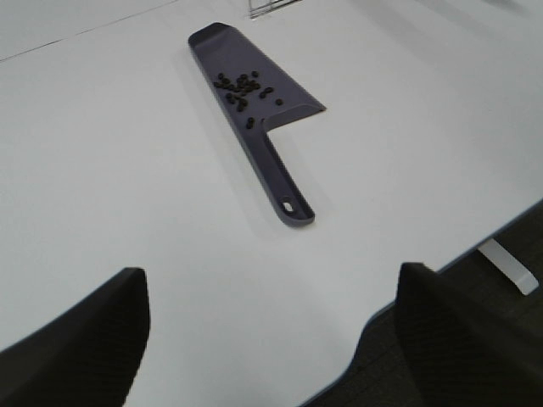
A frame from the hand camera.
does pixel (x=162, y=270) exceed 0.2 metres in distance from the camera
Yep.
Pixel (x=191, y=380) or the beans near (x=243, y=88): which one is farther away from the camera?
I think the beans near (x=243, y=88).
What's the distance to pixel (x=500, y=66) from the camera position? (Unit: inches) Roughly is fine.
20 inches, roughly.
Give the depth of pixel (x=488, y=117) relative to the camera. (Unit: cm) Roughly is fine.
46 centimetres or so.
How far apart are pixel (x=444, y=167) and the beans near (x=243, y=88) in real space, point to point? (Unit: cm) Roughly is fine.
Estimated: 24 centimetres.
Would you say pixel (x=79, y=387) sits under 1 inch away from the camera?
Nope.
